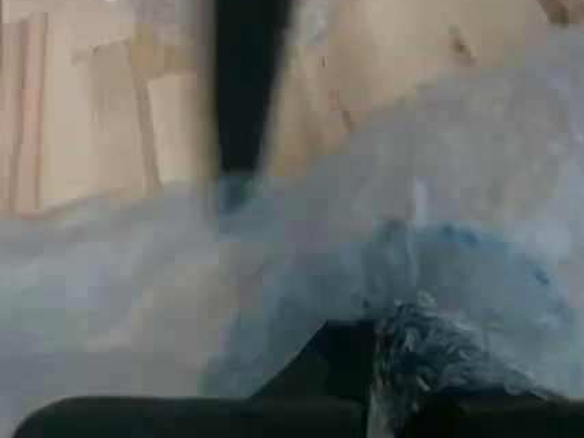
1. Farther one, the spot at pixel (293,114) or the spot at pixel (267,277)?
the spot at pixel (293,114)
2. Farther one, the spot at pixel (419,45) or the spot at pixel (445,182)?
the spot at pixel (419,45)
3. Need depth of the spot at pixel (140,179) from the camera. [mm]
approx. 238 mm
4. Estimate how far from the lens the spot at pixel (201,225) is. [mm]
approx. 223 mm
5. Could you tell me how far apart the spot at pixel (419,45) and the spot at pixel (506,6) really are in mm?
approx. 55 mm
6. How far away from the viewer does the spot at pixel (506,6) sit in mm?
approx. 236 mm
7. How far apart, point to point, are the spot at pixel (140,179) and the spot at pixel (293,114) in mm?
approx. 87 mm
